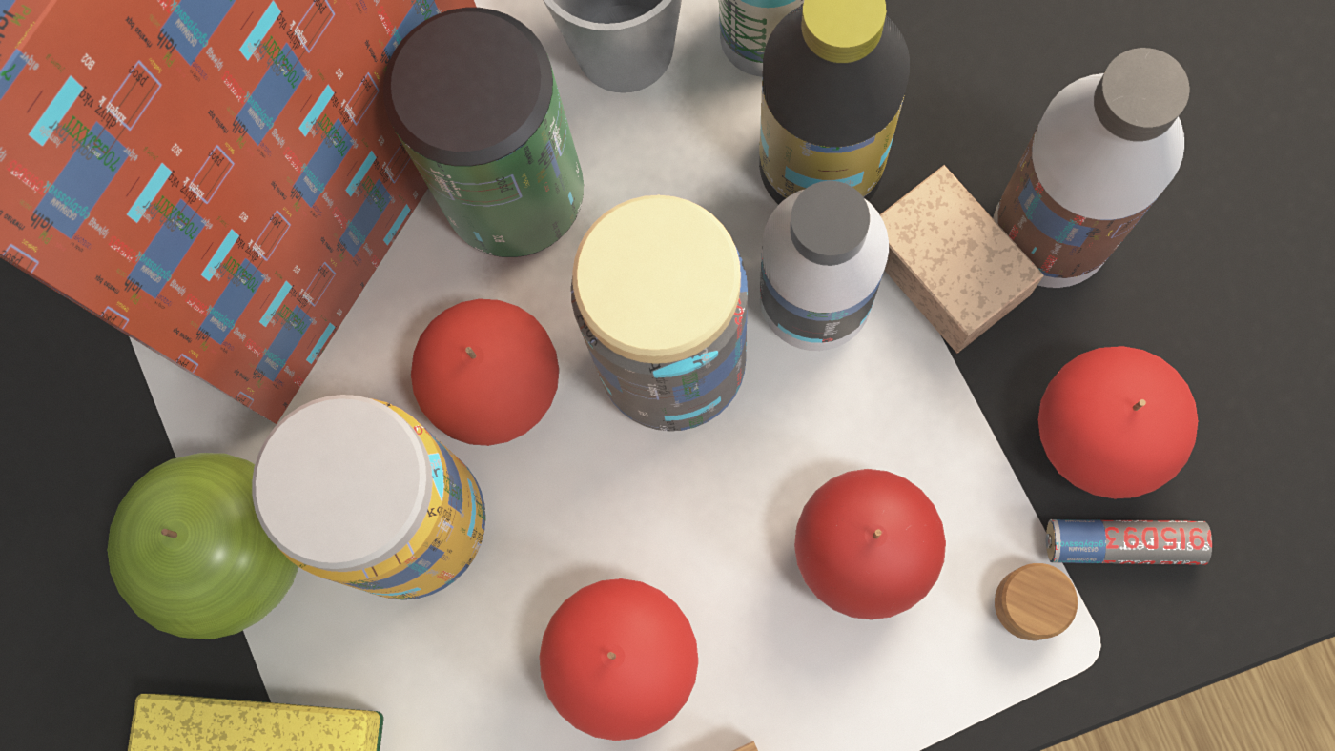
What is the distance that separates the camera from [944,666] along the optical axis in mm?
610

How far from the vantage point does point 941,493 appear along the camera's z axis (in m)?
0.63

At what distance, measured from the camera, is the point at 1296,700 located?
141.3 cm

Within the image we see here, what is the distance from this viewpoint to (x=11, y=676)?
24.77 inches

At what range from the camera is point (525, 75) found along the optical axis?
0.55 metres

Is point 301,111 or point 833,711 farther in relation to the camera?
point 833,711

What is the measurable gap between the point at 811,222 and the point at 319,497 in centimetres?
20.9

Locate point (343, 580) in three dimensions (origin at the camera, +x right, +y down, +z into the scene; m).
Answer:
(-0.120, 0.076, 0.532)

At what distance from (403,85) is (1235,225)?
373mm

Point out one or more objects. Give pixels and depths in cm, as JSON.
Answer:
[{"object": "can", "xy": [486, 130], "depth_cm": 54.5}]

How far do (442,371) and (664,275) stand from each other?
125 mm

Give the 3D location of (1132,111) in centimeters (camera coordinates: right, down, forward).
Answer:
(16.2, -9.2, 50.1)

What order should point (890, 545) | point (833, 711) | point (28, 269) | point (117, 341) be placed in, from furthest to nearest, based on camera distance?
point (117, 341) → point (833, 711) → point (890, 545) → point (28, 269)

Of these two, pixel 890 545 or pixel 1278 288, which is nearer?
pixel 890 545

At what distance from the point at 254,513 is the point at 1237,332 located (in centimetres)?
43.0

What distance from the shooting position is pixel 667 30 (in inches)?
24.63

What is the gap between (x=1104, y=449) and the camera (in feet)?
1.89

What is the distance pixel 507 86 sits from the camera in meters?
0.55
